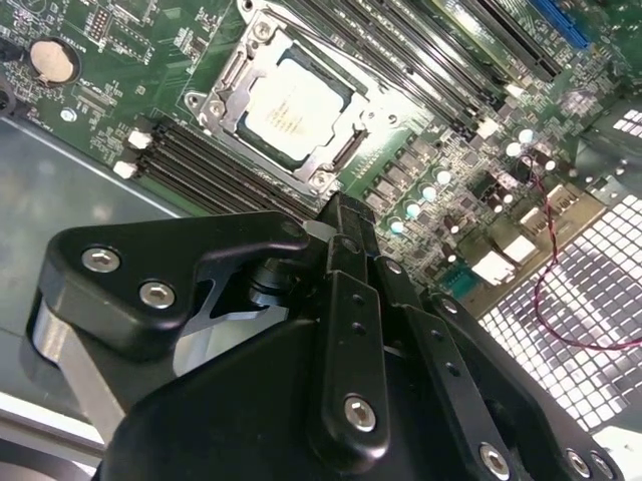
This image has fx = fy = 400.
Can you see whether pixel (296, 234) or pixel (454, 369) is farther from the camera?
[a] pixel (296, 234)
[b] pixel (454, 369)
a
What is the depth value of pixel (576, 304)?
[a] 0.10 metres
[b] 0.20 metres
b
So how far away from us is pixel (391, 244) in this picture?
[a] 0.08 metres
[b] 0.04 metres
[c] 0.27 metres
[d] 0.14 metres
c
What is the depth value of pixel (474, 450)?
[a] 0.09 metres
[b] 0.05 metres
[c] 0.13 metres
[d] 0.07 metres
d
